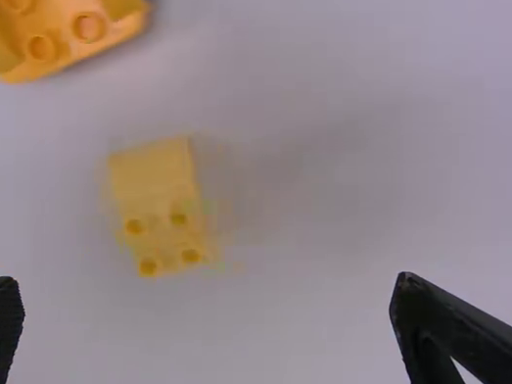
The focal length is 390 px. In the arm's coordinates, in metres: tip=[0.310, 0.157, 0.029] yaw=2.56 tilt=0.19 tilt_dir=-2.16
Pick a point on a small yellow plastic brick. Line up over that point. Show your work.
Small yellow plastic brick: pixel (155, 205)
Where the gripper would land: (205, 218)
Error right in the picture ~ -0.018 m
Error up in the picture ~ 0.006 m
Picture right, in the arm's axes = (cos(yaw), sin(yaw)) = (cos(2.56), sin(2.56)) = (-0.836, 0.549)
Picture up, in the arm's axes = (-sin(yaw), cos(yaw)) = (-0.549, -0.836)
Move = error right * picture right + error up * picture up = -0.018 * (-0.836, 0.549) + 0.006 * (-0.549, -0.836) = (0.012, -0.015) m
Goal = tip + move = (0.310, 0.157) + (0.012, -0.015) = (0.322, 0.142) m
Distance to move = sqrt(0.012**2 + (-0.015)**2) = 0.019 m
Already lined up (within 0.02 m)? 0.019 < 0.02, so yes
